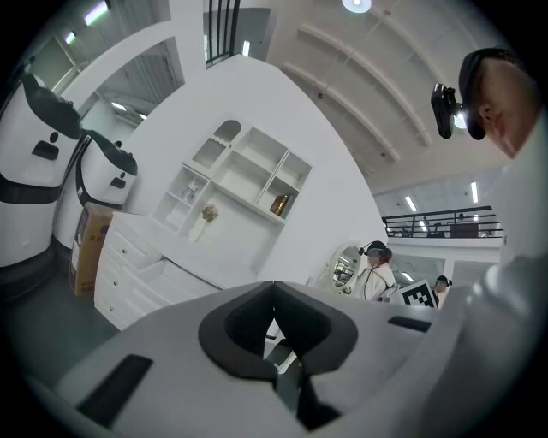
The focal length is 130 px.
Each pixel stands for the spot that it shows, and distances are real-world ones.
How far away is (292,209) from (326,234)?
0.651 m

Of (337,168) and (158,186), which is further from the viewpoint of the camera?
(337,168)

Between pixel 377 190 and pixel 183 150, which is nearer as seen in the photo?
pixel 183 150

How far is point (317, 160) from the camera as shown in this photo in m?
1.481

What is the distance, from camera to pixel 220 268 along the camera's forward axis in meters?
0.789

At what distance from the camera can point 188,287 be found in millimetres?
566

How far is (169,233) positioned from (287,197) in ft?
3.319

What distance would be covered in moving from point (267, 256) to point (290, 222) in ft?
1.505

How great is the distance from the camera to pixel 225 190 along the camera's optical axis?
101.6cm

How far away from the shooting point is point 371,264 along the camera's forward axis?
0.918m

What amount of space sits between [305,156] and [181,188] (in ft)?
4.486

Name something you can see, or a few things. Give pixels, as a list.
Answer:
- desk (141, 249)

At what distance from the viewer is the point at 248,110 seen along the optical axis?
4.176 feet

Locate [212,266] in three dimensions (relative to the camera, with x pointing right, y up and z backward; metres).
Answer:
(-0.382, -0.298, -0.746)

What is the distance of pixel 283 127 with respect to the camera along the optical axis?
1.381m

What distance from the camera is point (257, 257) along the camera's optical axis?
1.213 meters

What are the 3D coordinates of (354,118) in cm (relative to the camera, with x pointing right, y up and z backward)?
(301.4, 378.7, -364.0)
